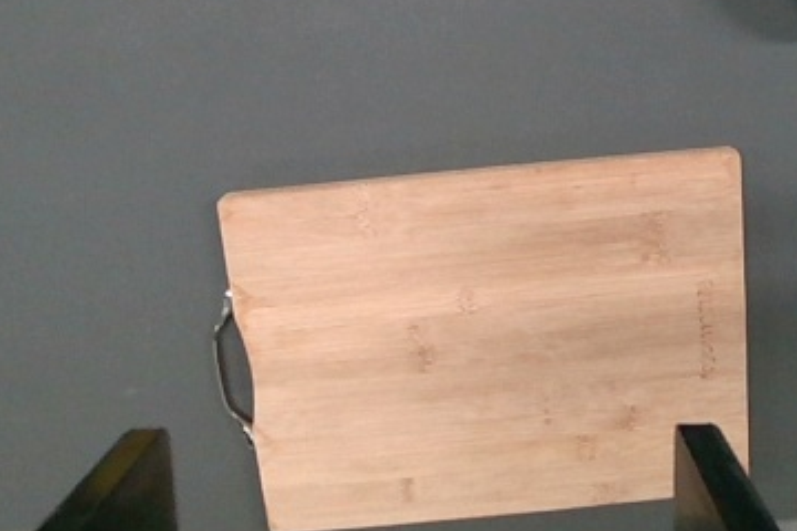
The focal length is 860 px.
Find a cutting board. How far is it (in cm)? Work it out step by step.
Pixel: (490, 341)
Edge pixels: (250, 363), (744, 318)
Apparent span = sqrt((744 - 250)^2 + (363 - 318)^2) = 496 px
Actual span ≈ 32.3 cm
Distance from the camera = focal length * actual span / apparent span = 860 * 32.3 / 496 = 56.0 cm
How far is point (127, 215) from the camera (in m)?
0.548
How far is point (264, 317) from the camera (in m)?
0.551
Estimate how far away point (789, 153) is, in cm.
55.2
